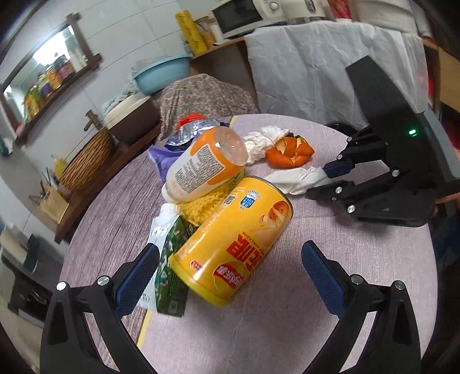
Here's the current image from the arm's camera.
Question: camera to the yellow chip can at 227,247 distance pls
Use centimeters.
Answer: Roughly 13.4 centimeters.

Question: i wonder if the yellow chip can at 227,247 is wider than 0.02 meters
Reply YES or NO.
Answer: YES

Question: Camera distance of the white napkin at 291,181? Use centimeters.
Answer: It's about 20.2 centimeters away.

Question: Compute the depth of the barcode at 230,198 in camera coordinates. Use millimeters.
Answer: Around 163 millimeters.

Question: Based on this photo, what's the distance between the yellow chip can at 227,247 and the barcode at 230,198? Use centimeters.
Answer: Around 4.7 centimeters, point to point.

